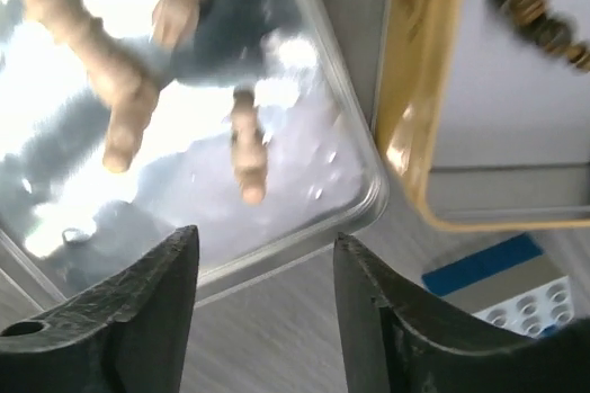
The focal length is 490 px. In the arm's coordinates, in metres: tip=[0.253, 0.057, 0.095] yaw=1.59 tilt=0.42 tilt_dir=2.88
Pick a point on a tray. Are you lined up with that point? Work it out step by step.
Tray: pixel (288, 185)
Going straight down, the gripper lands at: (244, 140)
Error right in the image ≈ 0.021 m
Error up in the image ≈ -0.026 m
Image right, in the arm's axes = (cos(yaw), sin(yaw)) = (cos(1.59), sin(1.59)) = (-0.019, 1.000)
Image up, in the arm's axes = (-sin(yaw), cos(yaw)) = (-1.000, -0.019)
Move = error right · image right + error up · image up = 0.021 · (-0.019, 1.000) + (-0.026) · (-1.000, -0.019) = (0.026, 0.021) m
Target = tip + move = (0.253, 0.057) + (0.026, 0.021) = (0.279, 0.078) m
Distance to move = √(0.026² + 0.021²) = 0.033 m
Lined up (within 0.02 m)? 0.033 ≥ 0.02, so no
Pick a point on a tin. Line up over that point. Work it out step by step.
Tin: pixel (423, 83)
Going straight down, the gripper lands at: (244, 140)
Error right in the image ≈ 0.062 m
Error up in the image ≈ 0.037 m
Image right, in the arm's axes = (cos(yaw), sin(yaw)) = (cos(1.59), sin(1.59)) = (-0.019, 1.000)
Image up, in the arm's axes = (-sin(yaw), cos(yaw)) = (-1.000, -0.019)
Move = error right · image right + error up · image up = 0.062 · (-0.019, 1.000) + 0.037 · (-1.000, -0.019) = (-0.038, 0.061) m
Target = tip + move = (0.253, 0.057) + (-0.038, 0.061) = (0.215, 0.118) m
Distance to move = √((-0.038)² + 0.061²) = 0.072 m
Already lined up (within 0.02 m)? 0.072 ≥ 0.02, so no
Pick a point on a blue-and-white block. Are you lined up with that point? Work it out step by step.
Blue-and-white block: pixel (497, 275)
Going straight down, the gripper lands at: (244, 140)
Error right in the image ≈ 0.133 m
Error up in the image ≈ -0.077 m
Image right, in the arm's axes = (cos(yaw), sin(yaw)) = (cos(1.59), sin(1.59)) = (-0.019, 1.000)
Image up, in the arm's axes = (-sin(yaw), cos(yaw)) = (-1.000, -0.019)
Move = error right · image right + error up · image up = 0.133 · (-0.019, 1.000) + (-0.077) · (-1.000, -0.019) = (0.074, 0.134) m
Target = tip + move = (0.253, 0.057) + (0.074, 0.134) = (0.327, 0.191) m
Distance to move = √(0.074² + 0.134²) = 0.153 m
Lined up (within 0.02 m)? 0.153 ≥ 0.02, so no
